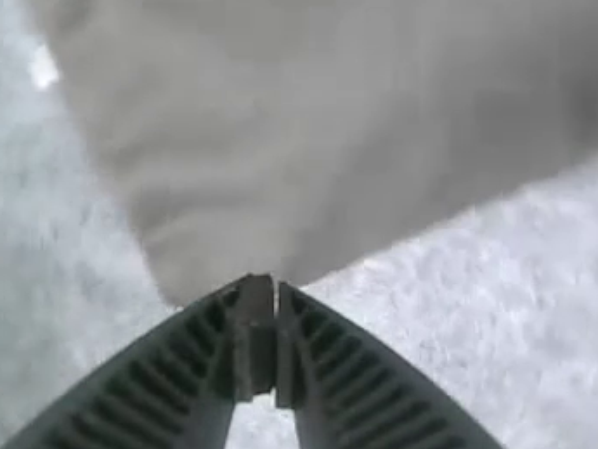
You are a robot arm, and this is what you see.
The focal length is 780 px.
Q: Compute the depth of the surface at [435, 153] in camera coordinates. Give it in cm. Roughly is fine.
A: 21 centimeters.
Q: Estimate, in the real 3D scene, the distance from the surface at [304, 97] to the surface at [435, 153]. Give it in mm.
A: 40 millimeters.
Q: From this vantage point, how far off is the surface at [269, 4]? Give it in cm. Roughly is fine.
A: 20 centimeters.
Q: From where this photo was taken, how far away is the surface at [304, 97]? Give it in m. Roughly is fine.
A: 0.21 meters.
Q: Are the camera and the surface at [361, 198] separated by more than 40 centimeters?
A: No.
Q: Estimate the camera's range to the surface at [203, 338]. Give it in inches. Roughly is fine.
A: 5 inches.
